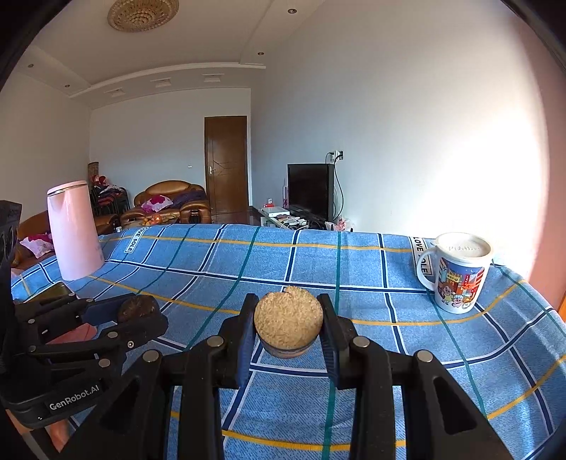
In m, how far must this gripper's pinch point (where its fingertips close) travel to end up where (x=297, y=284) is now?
0.20

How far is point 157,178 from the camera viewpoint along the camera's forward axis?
11.754 feet

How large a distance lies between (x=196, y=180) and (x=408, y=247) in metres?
4.32

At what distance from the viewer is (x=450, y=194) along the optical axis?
823 millimetres

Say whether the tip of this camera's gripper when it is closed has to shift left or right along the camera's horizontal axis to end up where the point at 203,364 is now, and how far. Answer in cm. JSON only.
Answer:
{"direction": "left", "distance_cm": 3.0}

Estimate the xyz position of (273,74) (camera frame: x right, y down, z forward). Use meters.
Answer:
(-0.180, -2.559, 2.545)

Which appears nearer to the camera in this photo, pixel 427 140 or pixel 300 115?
pixel 427 140

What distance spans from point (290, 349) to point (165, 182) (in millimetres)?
4148

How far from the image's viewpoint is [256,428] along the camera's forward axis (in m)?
0.12

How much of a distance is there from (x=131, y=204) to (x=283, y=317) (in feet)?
15.21

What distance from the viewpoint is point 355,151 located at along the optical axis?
1435mm

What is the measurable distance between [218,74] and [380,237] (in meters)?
4.21

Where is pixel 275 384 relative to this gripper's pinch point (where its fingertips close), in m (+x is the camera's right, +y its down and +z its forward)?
(-0.011, 0.091, 0.040)

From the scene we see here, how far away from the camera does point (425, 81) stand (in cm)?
72.8

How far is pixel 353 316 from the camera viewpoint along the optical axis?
0.25 m

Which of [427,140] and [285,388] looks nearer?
[285,388]

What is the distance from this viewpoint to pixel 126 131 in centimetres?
300.7

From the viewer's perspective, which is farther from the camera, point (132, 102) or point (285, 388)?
point (132, 102)

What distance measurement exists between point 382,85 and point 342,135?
0.56 metres

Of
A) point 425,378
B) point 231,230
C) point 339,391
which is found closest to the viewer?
point 425,378

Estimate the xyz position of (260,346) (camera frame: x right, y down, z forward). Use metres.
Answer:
(-0.027, 0.111, 0.217)

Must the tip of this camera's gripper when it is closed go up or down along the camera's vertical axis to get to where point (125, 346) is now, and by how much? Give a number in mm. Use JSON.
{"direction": "down", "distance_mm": 25}

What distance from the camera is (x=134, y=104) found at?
2.89 m

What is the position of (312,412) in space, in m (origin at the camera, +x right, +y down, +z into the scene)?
(0.022, 0.137, 0.137)

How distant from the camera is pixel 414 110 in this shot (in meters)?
0.88

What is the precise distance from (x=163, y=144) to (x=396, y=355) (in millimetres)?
4603

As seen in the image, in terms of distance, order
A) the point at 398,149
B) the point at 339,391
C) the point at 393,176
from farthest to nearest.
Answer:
the point at 393,176, the point at 398,149, the point at 339,391
